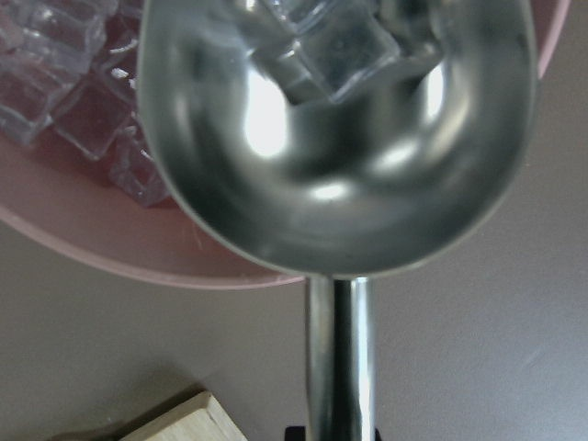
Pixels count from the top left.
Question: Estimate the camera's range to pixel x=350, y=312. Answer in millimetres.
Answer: Somewhere near 94mm.

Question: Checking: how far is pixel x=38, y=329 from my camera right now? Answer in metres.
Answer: Estimated at 0.223m.

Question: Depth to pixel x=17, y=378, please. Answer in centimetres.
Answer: Depth: 22.9cm.

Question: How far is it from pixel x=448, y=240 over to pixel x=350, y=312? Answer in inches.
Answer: About 1.4in apart.

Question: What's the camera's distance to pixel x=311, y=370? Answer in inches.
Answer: That's 3.8in.

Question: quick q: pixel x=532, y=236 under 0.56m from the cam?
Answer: Yep.

